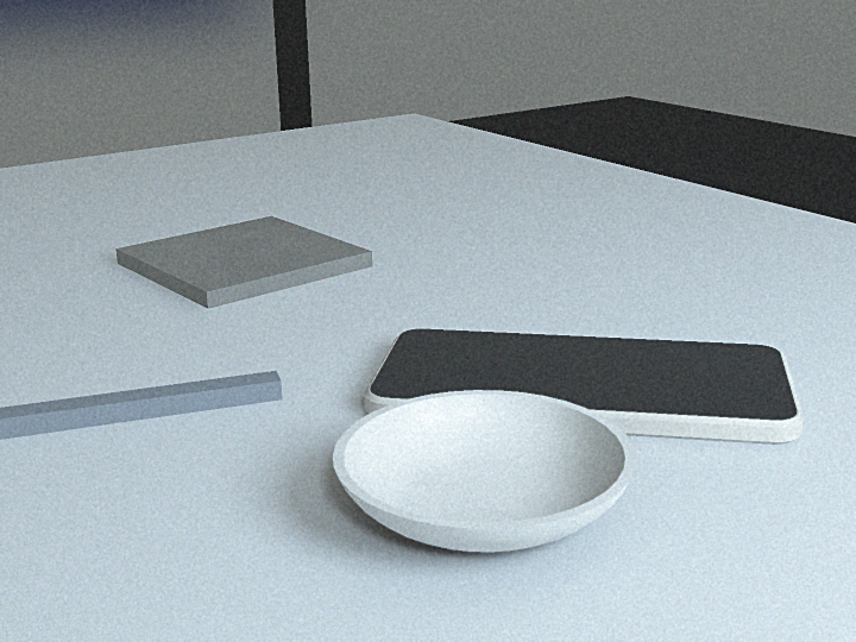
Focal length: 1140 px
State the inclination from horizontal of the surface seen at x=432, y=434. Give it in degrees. 44
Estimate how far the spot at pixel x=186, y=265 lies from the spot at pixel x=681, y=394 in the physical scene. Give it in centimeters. 24.5
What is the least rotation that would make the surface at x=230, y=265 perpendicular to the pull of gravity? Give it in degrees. 0
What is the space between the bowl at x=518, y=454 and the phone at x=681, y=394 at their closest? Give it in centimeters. 1.5
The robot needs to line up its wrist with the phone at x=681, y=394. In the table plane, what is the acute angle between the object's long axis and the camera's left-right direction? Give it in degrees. 10
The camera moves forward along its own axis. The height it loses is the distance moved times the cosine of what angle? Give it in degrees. 70
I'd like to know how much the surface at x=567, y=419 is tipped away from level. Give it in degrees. 64
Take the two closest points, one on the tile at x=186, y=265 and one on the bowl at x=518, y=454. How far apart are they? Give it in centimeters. 16.4
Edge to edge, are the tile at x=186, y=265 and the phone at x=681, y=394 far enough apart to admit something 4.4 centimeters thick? yes
